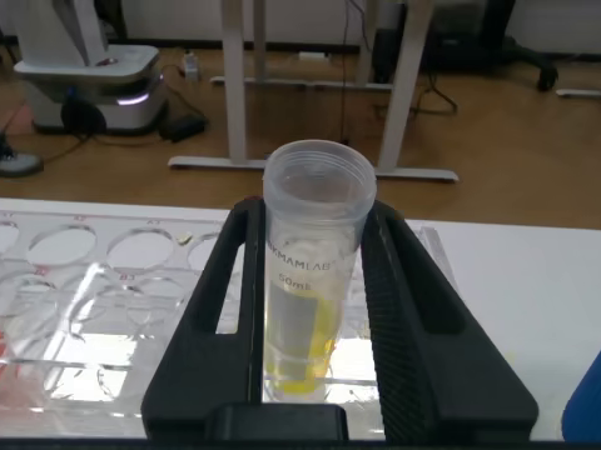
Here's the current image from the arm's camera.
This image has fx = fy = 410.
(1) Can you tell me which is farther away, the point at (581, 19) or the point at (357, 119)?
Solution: the point at (581, 19)
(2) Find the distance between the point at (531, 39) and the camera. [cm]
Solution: 295 cm
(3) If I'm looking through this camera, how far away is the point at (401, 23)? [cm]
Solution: 250 cm
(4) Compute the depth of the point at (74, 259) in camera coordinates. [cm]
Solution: 19 cm
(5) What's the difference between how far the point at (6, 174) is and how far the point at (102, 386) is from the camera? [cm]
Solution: 136 cm
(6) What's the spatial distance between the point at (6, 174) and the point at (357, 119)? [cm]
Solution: 160 cm
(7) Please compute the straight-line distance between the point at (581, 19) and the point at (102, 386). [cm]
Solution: 367 cm
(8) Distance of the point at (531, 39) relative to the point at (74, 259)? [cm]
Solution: 352 cm
